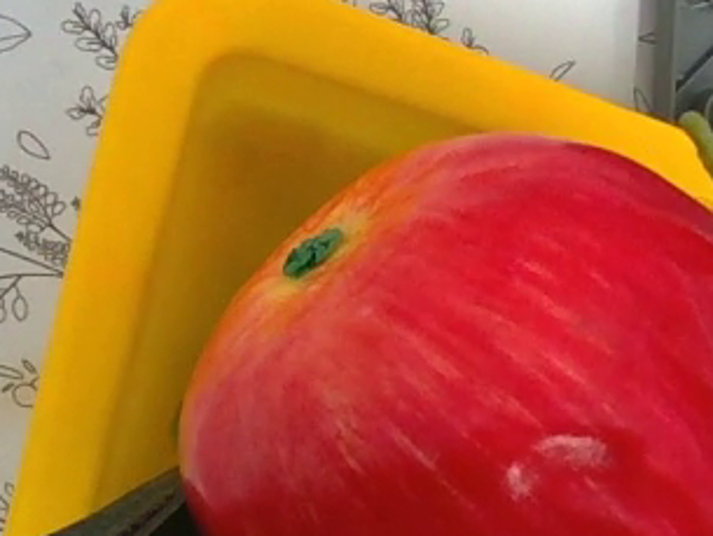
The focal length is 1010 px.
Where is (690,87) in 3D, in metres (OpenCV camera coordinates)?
(0.079, -0.043, 0.232)

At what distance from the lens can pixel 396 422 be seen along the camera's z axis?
97 mm

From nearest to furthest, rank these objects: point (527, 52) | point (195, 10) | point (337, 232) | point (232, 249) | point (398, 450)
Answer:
1. point (398, 450)
2. point (337, 232)
3. point (195, 10)
4. point (232, 249)
5. point (527, 52)

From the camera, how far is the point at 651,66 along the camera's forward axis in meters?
0.236

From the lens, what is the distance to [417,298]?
0.335ft

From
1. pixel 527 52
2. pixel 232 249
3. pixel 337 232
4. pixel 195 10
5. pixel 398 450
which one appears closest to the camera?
pixel 398 450

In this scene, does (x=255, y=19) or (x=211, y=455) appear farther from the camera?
(x=255, y=19)

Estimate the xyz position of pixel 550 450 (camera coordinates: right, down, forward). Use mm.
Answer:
(18, 17, 93)

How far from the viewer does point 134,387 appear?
16.7 cm

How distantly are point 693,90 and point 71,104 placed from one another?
0.448 ft

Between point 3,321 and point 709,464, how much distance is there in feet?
0.536

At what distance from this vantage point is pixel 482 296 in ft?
0.330

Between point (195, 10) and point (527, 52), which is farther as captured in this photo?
point (527, 52)

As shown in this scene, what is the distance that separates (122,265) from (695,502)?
3.90 inches

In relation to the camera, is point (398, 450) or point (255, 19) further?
point (255, 19)

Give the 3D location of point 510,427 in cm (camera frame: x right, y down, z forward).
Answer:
(1.5, 1.5, 9.4)

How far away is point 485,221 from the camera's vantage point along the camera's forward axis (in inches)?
4.20

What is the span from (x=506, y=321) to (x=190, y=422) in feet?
0.133

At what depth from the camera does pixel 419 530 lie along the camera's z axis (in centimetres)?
9.5

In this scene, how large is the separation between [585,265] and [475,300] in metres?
0.012

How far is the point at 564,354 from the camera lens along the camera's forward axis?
0.317ft

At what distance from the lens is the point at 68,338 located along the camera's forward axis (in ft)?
0.531

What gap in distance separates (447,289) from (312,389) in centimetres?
1.7
